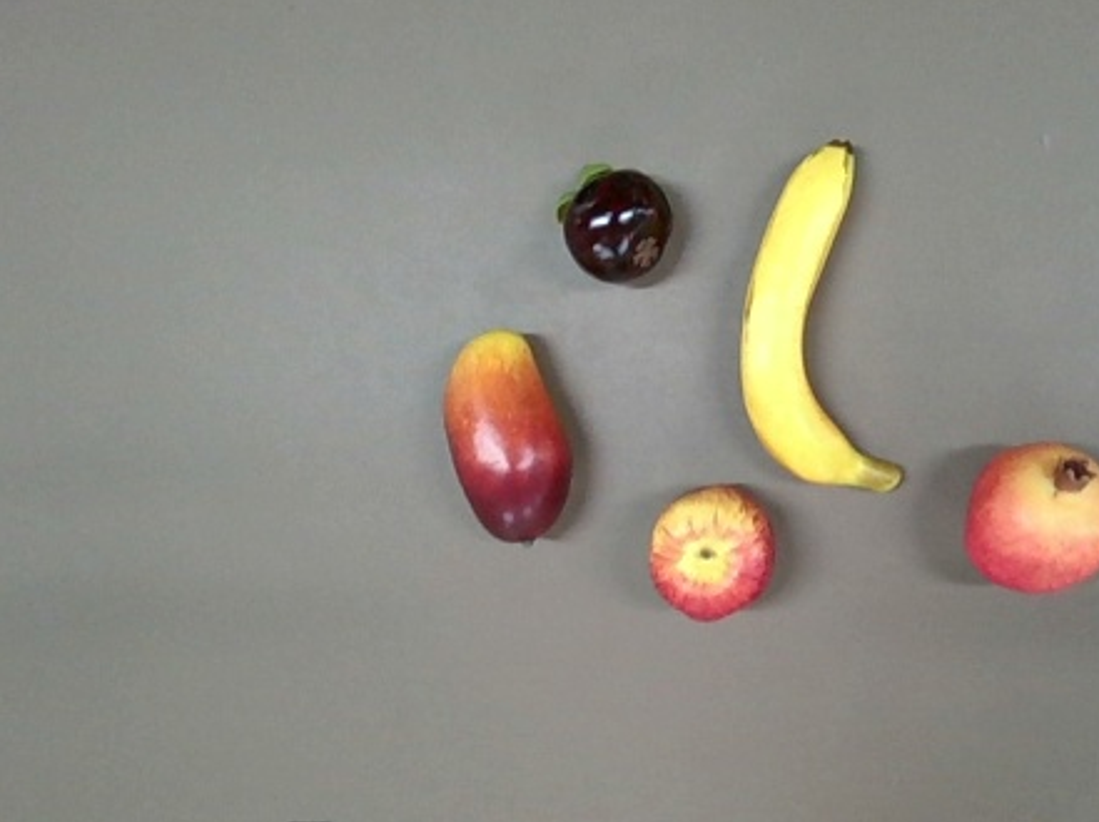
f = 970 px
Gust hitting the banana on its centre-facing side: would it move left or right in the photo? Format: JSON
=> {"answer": "right"}
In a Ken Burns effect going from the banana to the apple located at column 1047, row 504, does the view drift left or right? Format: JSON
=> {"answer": "right"}
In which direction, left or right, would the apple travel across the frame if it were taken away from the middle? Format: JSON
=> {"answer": "right"}
